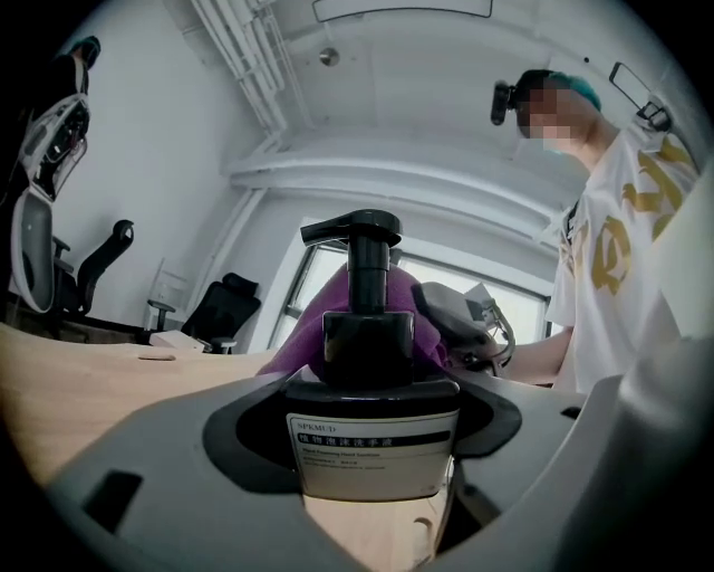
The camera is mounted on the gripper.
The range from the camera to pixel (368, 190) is 1.21 metres.
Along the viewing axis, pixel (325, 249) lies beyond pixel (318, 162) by 0.69 metres.
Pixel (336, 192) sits 1.43 metres from the camera.
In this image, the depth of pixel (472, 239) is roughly 1.21 metres.
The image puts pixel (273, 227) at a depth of 1.57 metres.
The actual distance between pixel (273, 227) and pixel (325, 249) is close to 0.59 metres.
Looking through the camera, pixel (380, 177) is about 1.11 metres away.
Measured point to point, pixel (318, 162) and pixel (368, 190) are 0.44 metres apart.
